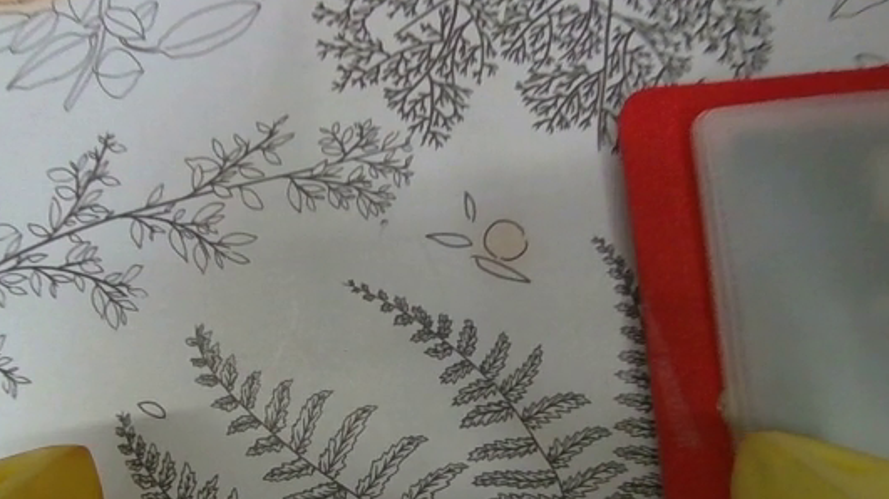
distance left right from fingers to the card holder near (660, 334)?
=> right by 0.040 m
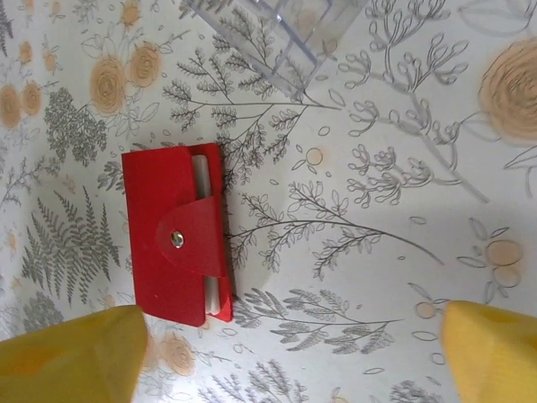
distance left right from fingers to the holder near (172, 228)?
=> left by 0.070 m
